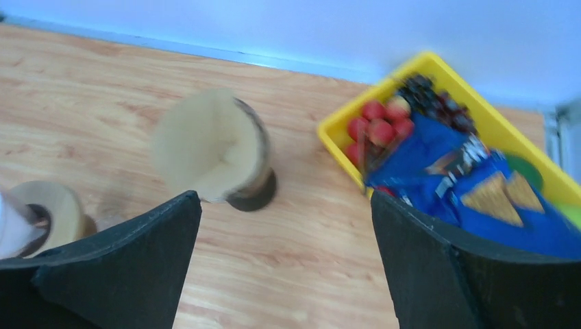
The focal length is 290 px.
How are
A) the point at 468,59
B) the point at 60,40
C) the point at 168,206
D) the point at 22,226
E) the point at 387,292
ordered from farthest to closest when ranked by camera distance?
the point at 60,40 → the point at 468,59 → the point at 387,292 → the point at 22,226 → the point at 168,206

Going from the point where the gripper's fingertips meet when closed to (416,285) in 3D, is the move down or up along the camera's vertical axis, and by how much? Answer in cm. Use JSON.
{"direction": "down", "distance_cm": 2.4}

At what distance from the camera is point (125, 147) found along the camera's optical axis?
0.52 m

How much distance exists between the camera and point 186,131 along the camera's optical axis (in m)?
0.28

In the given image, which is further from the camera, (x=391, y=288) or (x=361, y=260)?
(x=361, y=260)

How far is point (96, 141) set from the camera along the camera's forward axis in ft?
1.74

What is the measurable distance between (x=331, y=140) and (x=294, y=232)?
0.530 ft

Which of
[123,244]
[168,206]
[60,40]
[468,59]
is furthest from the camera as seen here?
[60,40]

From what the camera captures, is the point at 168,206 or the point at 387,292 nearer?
the point at 168,206

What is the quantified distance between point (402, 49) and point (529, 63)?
197mm

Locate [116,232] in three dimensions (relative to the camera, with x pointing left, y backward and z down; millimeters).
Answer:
(53, -91, 22)

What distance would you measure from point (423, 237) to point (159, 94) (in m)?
0.57

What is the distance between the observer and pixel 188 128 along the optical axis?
278 millimetres

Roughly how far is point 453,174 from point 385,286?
0.632 feet

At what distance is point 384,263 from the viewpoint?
0.13 metres

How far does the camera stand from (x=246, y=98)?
54.7 centimetres

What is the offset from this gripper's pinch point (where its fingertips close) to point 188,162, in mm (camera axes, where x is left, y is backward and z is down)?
(87, -126, -19)

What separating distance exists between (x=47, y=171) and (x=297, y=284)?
1.563 ft

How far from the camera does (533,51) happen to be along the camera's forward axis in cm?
44.0

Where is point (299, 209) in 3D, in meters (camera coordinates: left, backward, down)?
(-0.020, -0.478, 0.076)

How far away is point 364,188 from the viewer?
419mm

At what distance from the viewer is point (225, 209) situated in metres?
0.48

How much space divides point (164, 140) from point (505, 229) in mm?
391

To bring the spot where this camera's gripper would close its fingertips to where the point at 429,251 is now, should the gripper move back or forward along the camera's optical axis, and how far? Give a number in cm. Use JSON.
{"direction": "back", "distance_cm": 6.0}

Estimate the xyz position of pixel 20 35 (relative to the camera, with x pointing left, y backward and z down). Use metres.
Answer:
(0.562, -0.613, -0.266)

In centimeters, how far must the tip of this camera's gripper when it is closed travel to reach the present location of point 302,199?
33.9

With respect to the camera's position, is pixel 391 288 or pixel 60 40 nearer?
pixel 391 288
